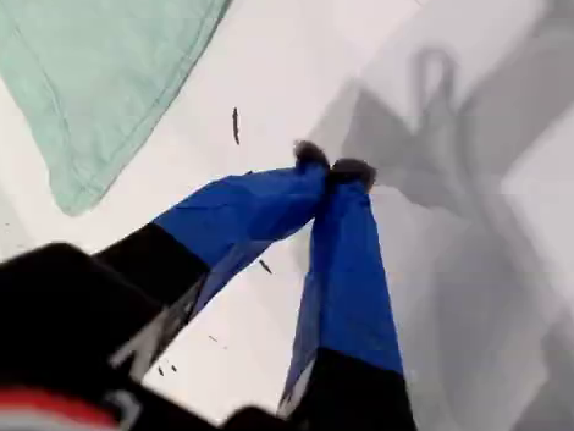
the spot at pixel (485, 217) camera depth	149 millimetres
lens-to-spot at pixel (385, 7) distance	147 millimetres
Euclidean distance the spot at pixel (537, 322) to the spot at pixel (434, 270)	30 millimetres
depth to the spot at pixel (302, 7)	162 millimetres
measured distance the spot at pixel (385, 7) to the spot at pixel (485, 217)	57 millimetres
